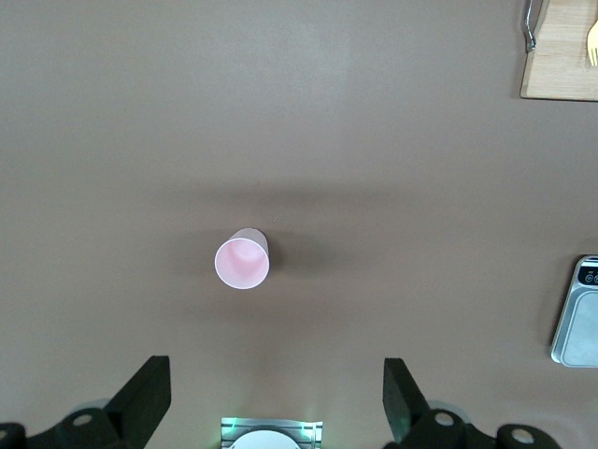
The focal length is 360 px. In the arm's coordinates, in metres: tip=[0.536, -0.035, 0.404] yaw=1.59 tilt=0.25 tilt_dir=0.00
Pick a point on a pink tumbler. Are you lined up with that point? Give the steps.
Pink tumbler: pixel (241, 261)
Spot straight below the gripper: (295, 181)
Error right in the image ≈ -0.086 m
Error up in the image ≈ -0.119 m
Image right, in the arm's axes = (cos(yaw), sin(yaw)) = (cos(1.59), sin(1.59)) = (-0.019, 1.000)
Image up, in the arm's axes = (-sin(yaw), cos(yaw)) = (-1.000, -0.019)
Move = error right × image right + error up × image up = -0.086 × (-0.019, 1.000) + (-0.119) × (-1.000, -0.019) = (0.121, -0.084) m
Target = tip + move = (0.536, -0.035) + (0.121, -0.084) = (0.657, -0.119) m
Length of the move = √(0.121² + (-0.084)²) = 0.147 m
Lined up (within 0.02 m)? 0.147 ≥ 0.02, so no
